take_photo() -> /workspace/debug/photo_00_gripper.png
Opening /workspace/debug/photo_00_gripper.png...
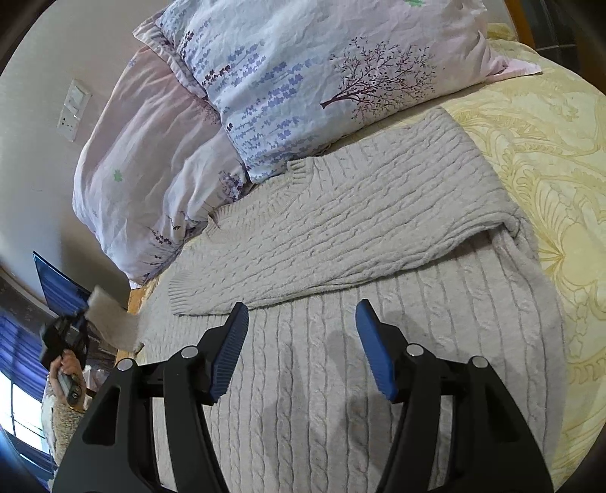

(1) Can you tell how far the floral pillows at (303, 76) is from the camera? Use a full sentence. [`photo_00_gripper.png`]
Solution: Measured from the camera, the floral pillows at (303, 76) are 20.2 centimetres away.
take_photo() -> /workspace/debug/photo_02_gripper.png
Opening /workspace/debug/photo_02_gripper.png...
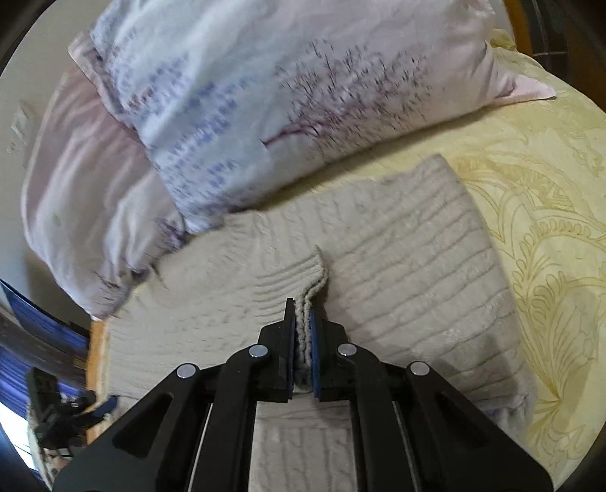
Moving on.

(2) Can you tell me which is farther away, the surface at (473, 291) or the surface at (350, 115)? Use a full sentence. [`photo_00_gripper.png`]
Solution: Measured from the camera, the farther of the surface at (473, 291) and the surface at (350, 115) is the surface at (350, 115).
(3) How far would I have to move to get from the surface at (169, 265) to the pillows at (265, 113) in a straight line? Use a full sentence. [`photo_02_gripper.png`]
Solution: The pillows at (265, 113) lie at a distance from the surface at (169, 265) of about 23.3 centimetres.
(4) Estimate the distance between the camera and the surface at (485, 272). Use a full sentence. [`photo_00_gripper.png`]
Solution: From the lens, the surface at (485, 272) is about 10.2 centimetres away.
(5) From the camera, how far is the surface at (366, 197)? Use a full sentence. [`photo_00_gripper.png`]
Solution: The surface at (366, 197) appears at a camera distance of 19.0 centimetres.
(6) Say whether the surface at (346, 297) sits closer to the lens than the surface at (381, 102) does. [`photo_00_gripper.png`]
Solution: yes
